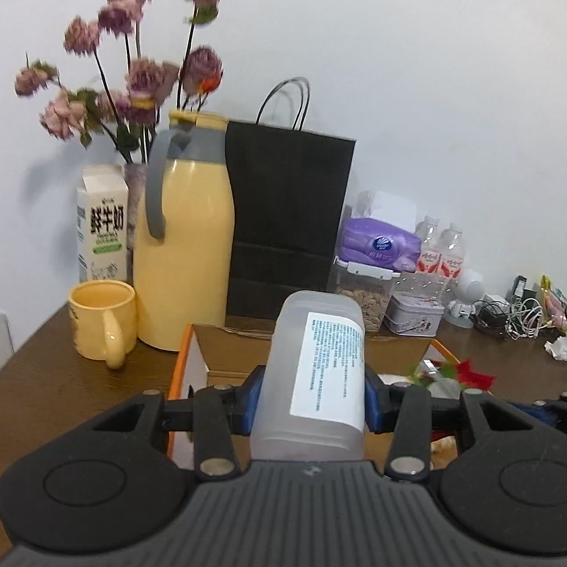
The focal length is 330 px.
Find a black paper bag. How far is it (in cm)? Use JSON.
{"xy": [289, 210], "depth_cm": 51.6}
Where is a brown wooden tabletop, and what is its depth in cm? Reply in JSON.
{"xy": [53, 375], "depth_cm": 29.1}
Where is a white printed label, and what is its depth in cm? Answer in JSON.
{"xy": [315, 371], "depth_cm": 11.7}
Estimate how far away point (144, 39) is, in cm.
43.8
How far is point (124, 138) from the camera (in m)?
0.411
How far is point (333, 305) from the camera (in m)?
0.148
